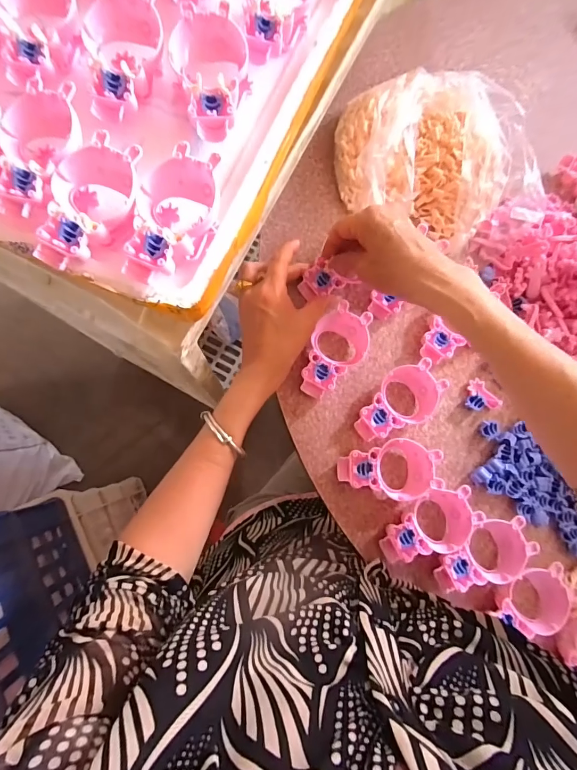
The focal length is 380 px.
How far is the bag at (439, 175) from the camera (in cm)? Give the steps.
Edges: (333, 164), (537, 164)
True span ≈ 23.1 cm
Span in pixels = 537 - 333 = 204 px
Depth = focal length · true span / span in pixels = 380 · 23.1 / 204 = 43.0 cm
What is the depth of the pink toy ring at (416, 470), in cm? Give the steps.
Edges: (339, 458), (430, 487)
True span ≈ 9.8 cm
Span in pixels = √((430 - 339)² + (487 - 458)²) = 96 px
Depth = focal length · true span / span in pixels = 380 · 9.8 / 96 = 38.8 cm
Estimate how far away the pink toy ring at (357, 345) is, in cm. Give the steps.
Edges: (347, 302), (304, 393)
True span ≈ 10.7 cm
Span in pixels = √((347 - 304)² + (393 - 302)²) = 101 px
Depth = focal length · true span / span in pixels = 380 · 10.7 / 101 = 40.3 cm
